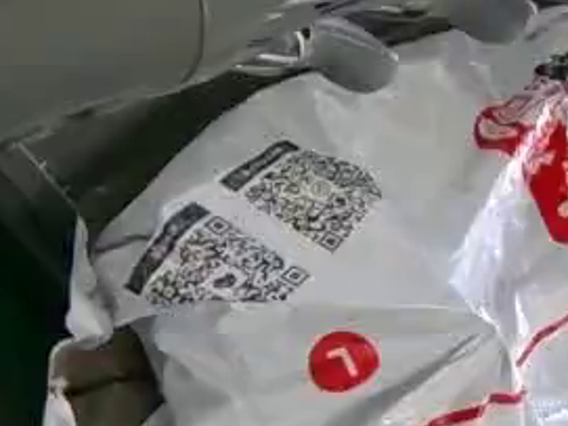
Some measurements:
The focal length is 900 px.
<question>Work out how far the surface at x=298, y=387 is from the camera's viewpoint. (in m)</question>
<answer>~0.258 metres</answer>
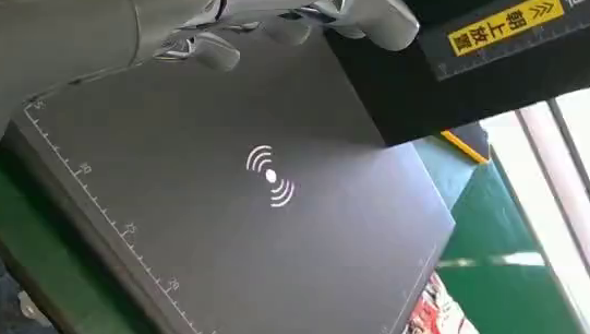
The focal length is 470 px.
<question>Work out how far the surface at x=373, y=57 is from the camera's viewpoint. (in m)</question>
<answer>~0.493 metres</answer>
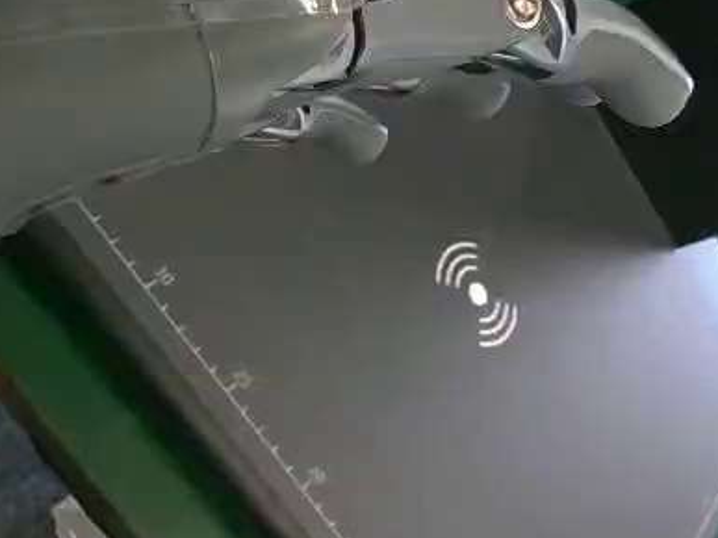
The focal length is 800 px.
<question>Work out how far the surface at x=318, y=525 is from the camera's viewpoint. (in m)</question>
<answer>~0.316 metres</answer>
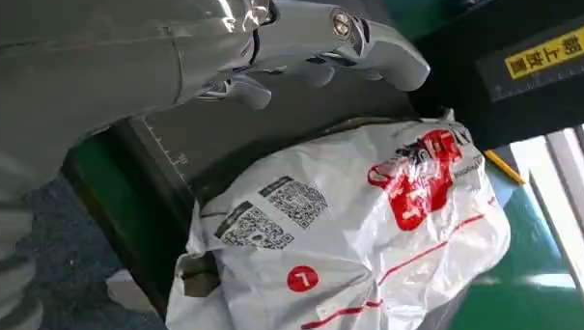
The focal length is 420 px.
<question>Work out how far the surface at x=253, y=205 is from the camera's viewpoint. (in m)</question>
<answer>~0.273 metres</answer>
